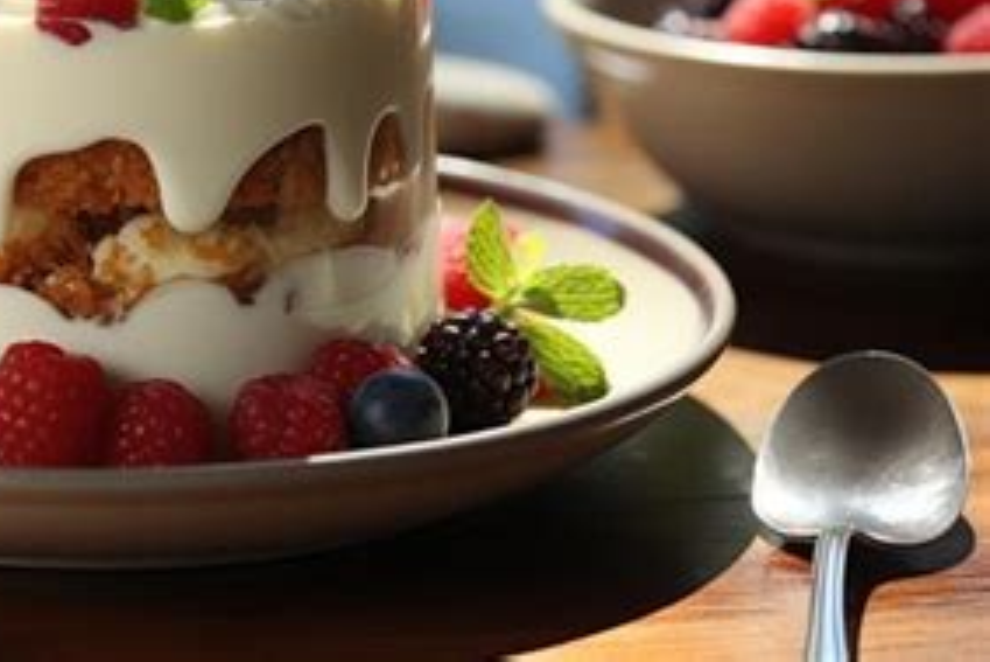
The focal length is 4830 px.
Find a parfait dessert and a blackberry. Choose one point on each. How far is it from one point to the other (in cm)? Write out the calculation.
Parfait dessert: at (113, 68), depth ≈ 74.3 cm
Blackberry: at (481, 369), depth ≈ 76.0 cm
Gap across the image ≈ 7.5 cm
Depth gap = 76.0 - 74.3 = 1.7 cm
Total distance = sqrt(gap across the image^2 + depth gap^2) = sqrt(7.5^2 + 1.7^2) = 7.7 cm
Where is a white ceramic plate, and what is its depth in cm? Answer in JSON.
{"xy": [89, 516], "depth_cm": 70.1}
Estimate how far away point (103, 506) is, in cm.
69.8
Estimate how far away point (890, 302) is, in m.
0.88
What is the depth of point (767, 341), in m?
0.85
